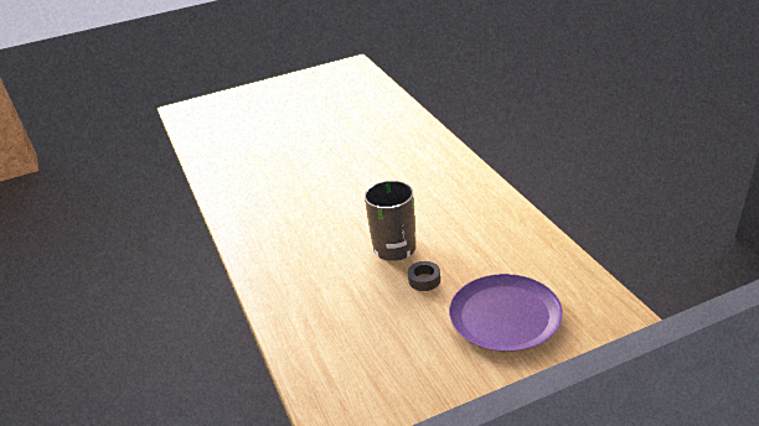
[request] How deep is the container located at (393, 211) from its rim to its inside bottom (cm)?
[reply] About 10 cm.
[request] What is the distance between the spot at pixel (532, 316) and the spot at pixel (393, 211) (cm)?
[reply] About 26 cm.
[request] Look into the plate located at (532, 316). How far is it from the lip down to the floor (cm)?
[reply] About 1 cm.
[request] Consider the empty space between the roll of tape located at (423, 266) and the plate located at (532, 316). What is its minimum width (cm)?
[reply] About 4 cm.
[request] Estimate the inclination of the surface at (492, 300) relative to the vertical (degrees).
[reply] About 90°.
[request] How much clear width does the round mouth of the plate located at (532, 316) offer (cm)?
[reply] About 16 cm.
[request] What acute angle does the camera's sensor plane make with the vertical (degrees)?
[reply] About 35°.
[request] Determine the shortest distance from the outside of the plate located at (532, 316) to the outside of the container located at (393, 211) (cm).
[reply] About 13 cm.
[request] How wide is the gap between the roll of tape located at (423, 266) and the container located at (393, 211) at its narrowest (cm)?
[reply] About 4 cm.
